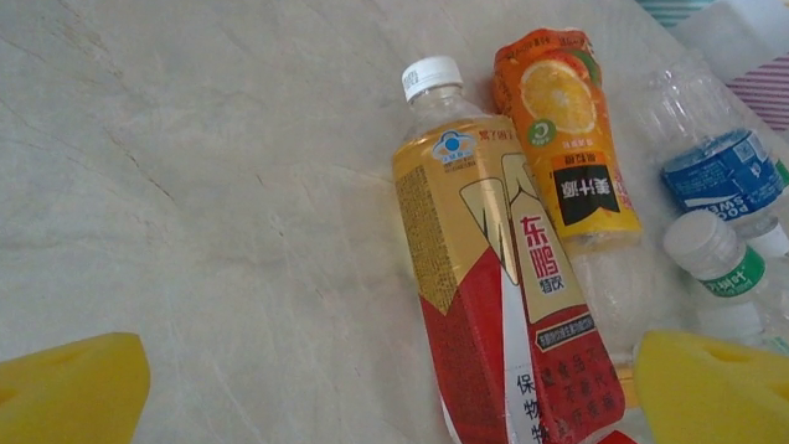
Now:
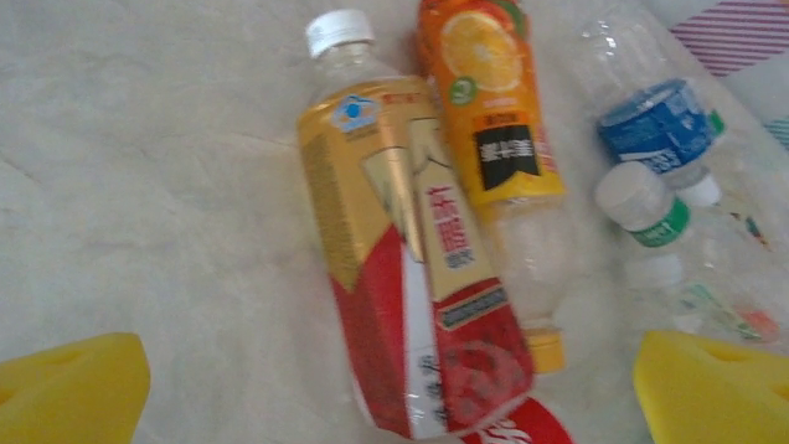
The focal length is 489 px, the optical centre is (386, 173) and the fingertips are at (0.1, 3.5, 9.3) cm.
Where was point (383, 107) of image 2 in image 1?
[479, 142]
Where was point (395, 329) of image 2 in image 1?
[493, 347]
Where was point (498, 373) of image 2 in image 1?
[590, 398]
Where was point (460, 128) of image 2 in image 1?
[541, 166]
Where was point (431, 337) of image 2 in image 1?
[528, 357]
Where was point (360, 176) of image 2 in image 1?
[459, 203]
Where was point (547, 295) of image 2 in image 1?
[628, 330]
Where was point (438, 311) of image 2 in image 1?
[534, 332]
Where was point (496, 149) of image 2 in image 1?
[577, 186]
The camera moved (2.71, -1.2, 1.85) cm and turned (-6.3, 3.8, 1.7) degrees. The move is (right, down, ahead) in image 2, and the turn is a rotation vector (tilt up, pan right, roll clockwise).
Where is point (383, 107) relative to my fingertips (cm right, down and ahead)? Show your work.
Same point in image 1: (479, 142)
Lens distortion: small
With the camera's turn undone = (479, 142) rotated by (6.3, -3.8, -1.7) degrees = (445, 86)
Disparity in x = 445 - 383 = 62 px
Pixels from centre = 445 - 386 = 59 px
Depth = (focal length * move right - pixels from centre * move ahead) / disparity = (489 * 2.71 - 59 * 1.85) / 62 = (1325.19 - 109.15) / 62 = 1216.04 / 62 = 19.6 cm
Right of the camera = (x - centre x) * depth / focal length = (383 - 386) * 19.6 / 489 = -0.1 cm
Down from the camera = (y - centre y) * depth / focal length = (107 - 173) * 19.6 / 489 = -2.6 cm
Offset = (right, down, depth) - fingertips = (-0.1, -2.6, 19.6) - (0.1, 3.5, 9.3) = (-0.2, -6.1, 10.3) cm
Is that point where the fingertips would close? no
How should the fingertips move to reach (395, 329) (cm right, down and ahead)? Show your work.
Same point in image 1: (493, 347)
Lens distortion: small
With the camera's turn undone = (493, 347) rotated by (6.3, -3.8, -1.7) degrees = (461, 284)
Disparity in x = 461 - 395 = 66 px
Pixels from centre = 461 - 386 = 75 px
Depth = (focal length * move right - pixels from centre * move ahead) / disparity = (489 * 2.71 - 75 * 1.85) / 66 = (1325.19 - 138.75) / 66 = 1186.44 / 66 = 18.0 cm
Right of the camera = (x - centre x) * depth / focal length = (395 - 386) * 18.0 / 489 = 0.3 cm
Down from the camera = (y - centre y) * depth / focal length = (329 - 173) * 18.0 / 489 = 5.7 cm
Offset = (right, down, depth) - fingertips = (0.3, 5.7, 18.0) - (0.1, 3.5, 9.3) = (0.2, 2.2, 8.7) cm
Is that point where the fingertips would close? no
